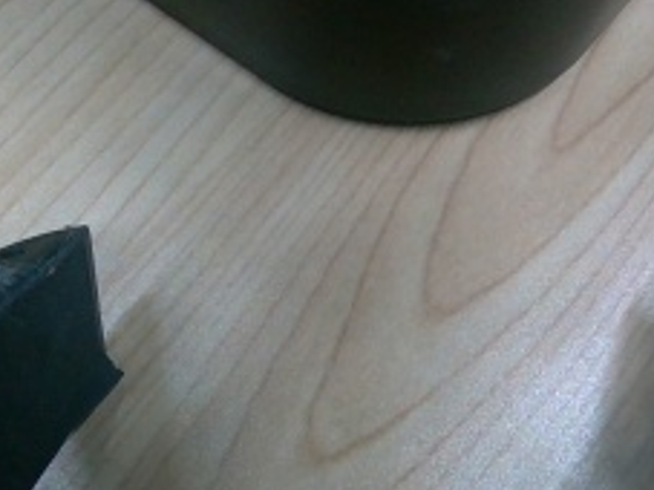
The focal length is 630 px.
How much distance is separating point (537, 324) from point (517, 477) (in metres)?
0.023

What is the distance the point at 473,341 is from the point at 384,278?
17 mm

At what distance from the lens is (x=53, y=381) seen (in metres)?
0.075

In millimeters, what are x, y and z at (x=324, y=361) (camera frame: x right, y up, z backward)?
(0, -18, -96)

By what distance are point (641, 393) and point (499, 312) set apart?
2.4 centimetres

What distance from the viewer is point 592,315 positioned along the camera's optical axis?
97mm

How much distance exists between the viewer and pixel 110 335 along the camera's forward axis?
9.8 cm

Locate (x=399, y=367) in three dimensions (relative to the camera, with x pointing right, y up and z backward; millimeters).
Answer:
(11, -19, -95)

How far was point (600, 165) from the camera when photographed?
0.356 ft

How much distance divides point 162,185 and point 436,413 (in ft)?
0.194

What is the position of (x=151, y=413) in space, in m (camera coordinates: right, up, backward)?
(-0.026, -0.025, -0.093)

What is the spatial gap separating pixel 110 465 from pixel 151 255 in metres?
0.033

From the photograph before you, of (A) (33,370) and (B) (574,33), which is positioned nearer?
(A) (33,370)

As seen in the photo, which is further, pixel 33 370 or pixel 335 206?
pixel 335 206

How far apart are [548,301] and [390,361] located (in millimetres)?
27

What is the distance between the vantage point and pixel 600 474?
88 mm

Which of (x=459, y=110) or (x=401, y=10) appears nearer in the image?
(x=401, y=10)

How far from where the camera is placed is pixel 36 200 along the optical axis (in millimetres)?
108

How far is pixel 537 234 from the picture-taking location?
10.3 cm

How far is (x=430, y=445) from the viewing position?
90 millimetres

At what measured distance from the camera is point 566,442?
90 millimetres
